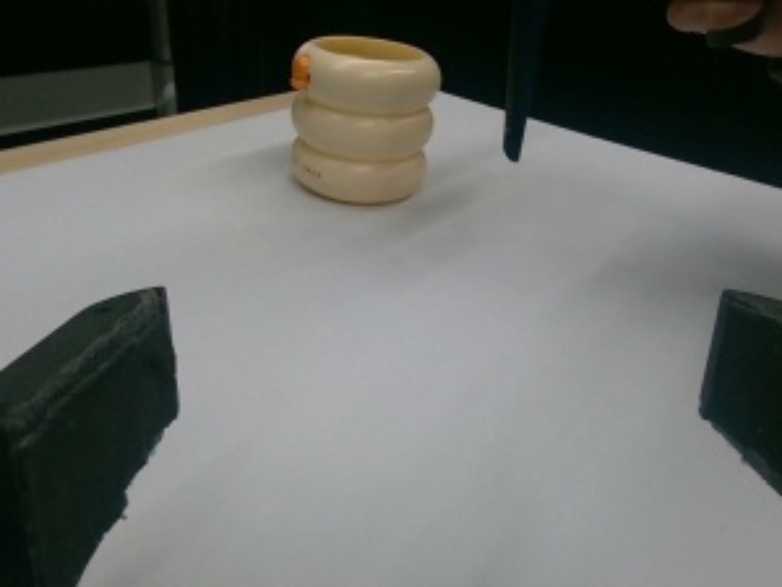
the cup_width: 10 cm
the cup depth estimate: 36 cm
